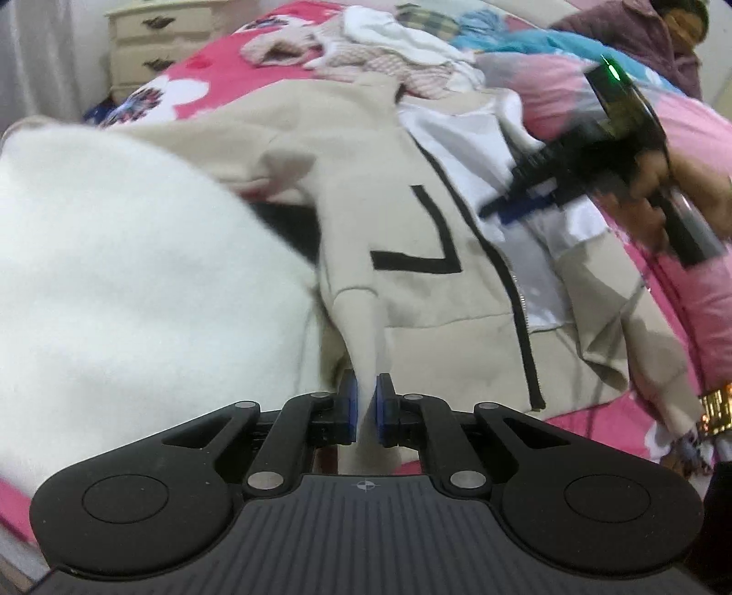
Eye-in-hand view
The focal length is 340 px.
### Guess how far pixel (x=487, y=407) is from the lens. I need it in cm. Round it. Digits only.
10

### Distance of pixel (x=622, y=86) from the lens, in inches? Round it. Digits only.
7

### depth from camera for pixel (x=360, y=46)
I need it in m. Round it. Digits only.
0.51

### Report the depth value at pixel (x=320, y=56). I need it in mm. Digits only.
510

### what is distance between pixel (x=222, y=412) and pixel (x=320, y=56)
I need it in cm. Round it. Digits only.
64

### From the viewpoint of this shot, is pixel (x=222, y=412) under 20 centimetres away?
yep

